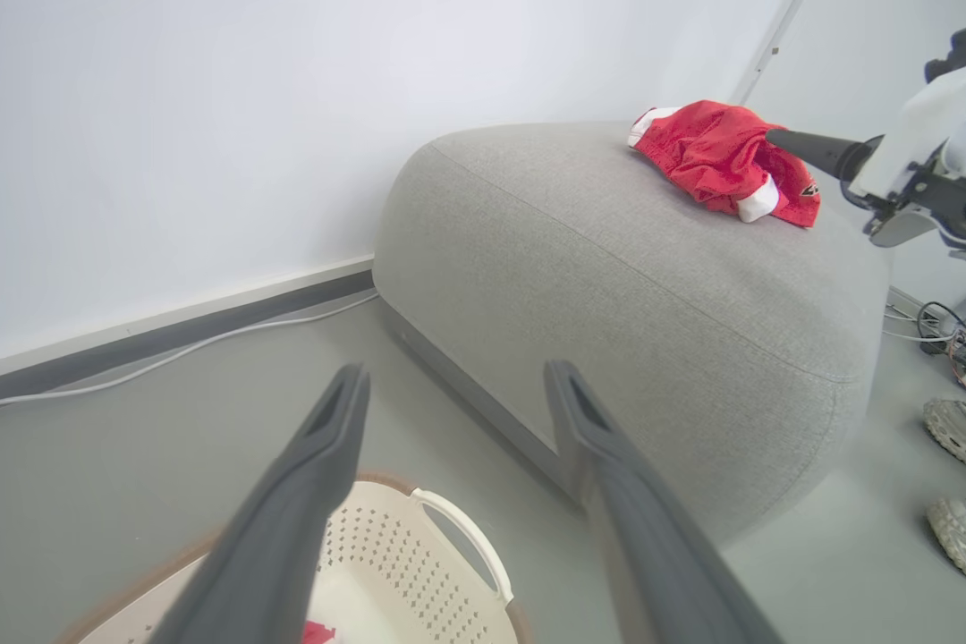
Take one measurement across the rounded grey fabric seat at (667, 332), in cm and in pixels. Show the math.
Actual span ~ 53.9 cm
Edges: (384, 214), (862, 414)
Apparent span = sqrt((862 - 384)**2 + (414 - 214)**2) = 518 px
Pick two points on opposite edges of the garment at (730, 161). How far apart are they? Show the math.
Actual span ~ 10.2 cm
Edges: (704, 205), (758, 117)
Apparent span = sqrt((758 - 704)**2 + (205 - 117)**2) = 103 px
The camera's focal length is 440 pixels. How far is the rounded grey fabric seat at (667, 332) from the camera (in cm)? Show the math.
Depth = focal length * actual span / apparent span = 440 * 53.9 / 518 = 45.8 cm
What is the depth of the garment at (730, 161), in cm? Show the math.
Depth = focal length * actual span / apparent span = 440 * 10.2 / 103 = 43.6 cm
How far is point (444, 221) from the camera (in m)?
0.507
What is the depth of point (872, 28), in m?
1.071
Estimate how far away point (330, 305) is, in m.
0.772
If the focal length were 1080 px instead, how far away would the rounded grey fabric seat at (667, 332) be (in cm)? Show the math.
Depth = focal length * actual span / apparent span = 1080 * 53.9 / 518 = 112.4 cm
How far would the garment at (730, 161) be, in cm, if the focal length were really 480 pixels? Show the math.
Depth = focal length * actual span / apparent span = 480 * 10.2 / 103 = 47.5 cm
